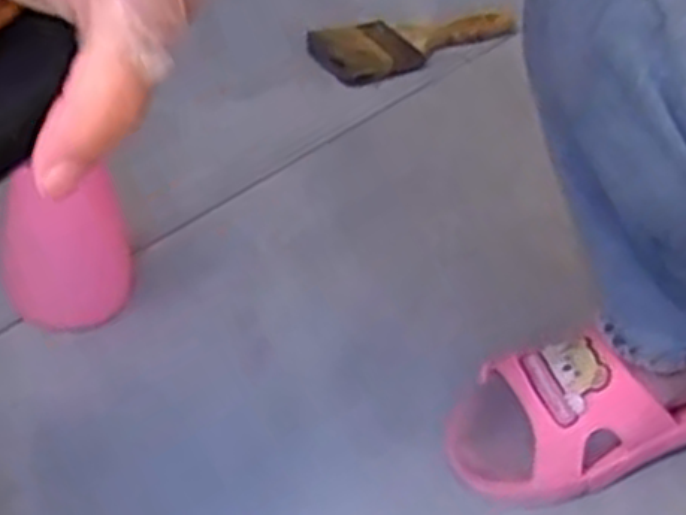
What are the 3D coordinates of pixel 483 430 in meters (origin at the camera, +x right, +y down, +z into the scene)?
(0.084, 0.103, 0.657)

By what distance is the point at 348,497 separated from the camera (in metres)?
0.642

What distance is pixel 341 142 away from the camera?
930 mm

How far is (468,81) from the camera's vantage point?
1.037 metres

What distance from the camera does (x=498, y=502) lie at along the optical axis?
0.651m

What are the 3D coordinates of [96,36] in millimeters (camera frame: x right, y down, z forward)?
(-59, -53, 261)

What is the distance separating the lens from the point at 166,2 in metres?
0.262

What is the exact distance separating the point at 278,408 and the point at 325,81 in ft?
1.504

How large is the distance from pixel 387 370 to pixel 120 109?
463 millimetres

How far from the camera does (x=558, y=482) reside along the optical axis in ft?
2.130

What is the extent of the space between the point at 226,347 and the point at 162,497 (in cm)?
11.8

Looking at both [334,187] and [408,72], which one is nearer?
[334,187]

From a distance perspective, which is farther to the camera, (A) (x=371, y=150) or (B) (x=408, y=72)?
(B) (x=408, y=72)

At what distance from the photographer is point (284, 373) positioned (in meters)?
0.695

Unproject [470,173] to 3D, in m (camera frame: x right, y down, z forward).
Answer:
(0.100, -0.066, 0.867)

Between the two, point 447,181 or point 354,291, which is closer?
point 354,291

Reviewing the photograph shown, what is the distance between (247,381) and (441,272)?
16.8 centimetres

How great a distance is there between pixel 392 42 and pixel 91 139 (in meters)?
0.794

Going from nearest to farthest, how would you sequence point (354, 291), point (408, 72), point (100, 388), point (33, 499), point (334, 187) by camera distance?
point (33, 499), point (100, 388), point (354, 291), point (334, 187), point (408, 72)

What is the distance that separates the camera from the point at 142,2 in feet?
0.849

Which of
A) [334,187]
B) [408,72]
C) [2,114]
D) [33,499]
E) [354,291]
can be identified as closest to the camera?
[2,114]

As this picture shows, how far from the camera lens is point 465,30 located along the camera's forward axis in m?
1.099

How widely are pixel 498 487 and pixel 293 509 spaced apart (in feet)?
0.395
